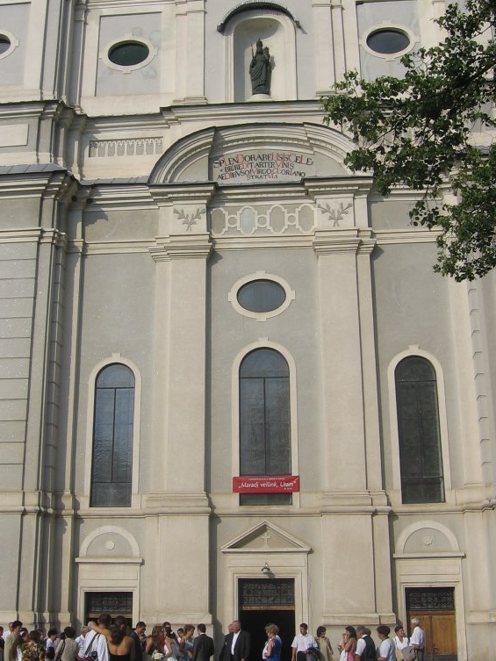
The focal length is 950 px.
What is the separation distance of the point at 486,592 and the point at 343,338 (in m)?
6.23

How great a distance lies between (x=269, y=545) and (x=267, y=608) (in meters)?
1.33

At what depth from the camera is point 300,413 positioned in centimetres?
2155

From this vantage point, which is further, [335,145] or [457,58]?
[335,145]

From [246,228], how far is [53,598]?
31.6 feet

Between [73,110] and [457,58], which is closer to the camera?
[457,58]

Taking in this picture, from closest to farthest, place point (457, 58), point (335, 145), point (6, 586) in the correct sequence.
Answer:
point (457, 58) → point (6, 586) → point (335, 145)

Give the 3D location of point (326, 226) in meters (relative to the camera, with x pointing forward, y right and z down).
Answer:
(22.69, 1.86, -2.47)

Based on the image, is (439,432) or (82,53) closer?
(439,432)

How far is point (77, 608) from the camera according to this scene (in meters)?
20.6

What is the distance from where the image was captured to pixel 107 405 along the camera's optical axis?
2196cm

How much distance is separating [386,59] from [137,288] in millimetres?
8957

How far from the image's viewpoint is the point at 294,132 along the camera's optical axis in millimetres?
23572

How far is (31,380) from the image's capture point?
69.3 ft

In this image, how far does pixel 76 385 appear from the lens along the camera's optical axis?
72.1 feet

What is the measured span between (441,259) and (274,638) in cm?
672

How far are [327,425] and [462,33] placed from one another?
9.97 m

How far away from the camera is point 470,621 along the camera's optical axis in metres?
20.0

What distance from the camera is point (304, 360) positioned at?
22.0 metres

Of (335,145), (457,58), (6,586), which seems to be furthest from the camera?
(335,145)

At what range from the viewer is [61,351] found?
871 inches

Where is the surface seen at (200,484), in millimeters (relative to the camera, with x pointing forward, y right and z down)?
(20794, -1040, 3386)

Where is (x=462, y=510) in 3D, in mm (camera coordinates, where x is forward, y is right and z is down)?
(20744, 4634, 3896)
